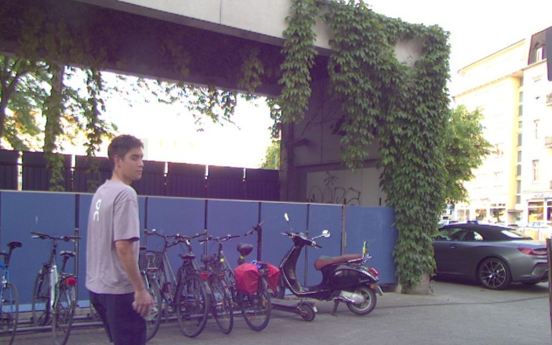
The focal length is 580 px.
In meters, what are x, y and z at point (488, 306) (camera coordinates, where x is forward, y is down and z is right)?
(9.80, 2.14, 3.50)

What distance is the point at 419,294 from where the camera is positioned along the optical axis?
10674mm

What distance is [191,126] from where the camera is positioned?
20920mm

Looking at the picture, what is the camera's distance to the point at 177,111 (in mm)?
20860

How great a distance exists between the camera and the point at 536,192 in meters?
61.1

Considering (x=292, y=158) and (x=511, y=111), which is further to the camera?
(x=511, y=111)

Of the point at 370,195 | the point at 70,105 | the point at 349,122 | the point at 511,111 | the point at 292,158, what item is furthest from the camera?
the point at 511,111

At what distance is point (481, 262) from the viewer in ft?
43.4

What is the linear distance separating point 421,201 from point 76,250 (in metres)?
8.96

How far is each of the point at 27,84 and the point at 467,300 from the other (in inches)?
944

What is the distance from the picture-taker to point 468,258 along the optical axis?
13.4 metres

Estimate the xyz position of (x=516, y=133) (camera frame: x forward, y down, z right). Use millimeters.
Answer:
(66615, -3988, 26200)

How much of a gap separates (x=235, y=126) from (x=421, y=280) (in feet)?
31.0

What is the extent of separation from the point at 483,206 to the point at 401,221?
205 ft

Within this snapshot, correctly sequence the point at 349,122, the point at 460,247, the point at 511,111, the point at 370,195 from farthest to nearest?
the point at 511,111 → the point at 460,247 → the point at 370,195 → the point at 349,122

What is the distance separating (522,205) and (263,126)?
5501 cm

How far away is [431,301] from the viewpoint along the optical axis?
9.85m

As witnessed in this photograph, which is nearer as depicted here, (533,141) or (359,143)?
(359,143)

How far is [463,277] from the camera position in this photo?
45.0 feet

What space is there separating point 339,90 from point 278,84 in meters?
1.32

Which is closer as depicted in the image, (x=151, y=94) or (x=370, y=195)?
(x=370, y=195)

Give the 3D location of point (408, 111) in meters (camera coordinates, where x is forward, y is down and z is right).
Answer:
(11.36, -1.08, 2.49)

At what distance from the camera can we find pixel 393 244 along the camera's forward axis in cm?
1137
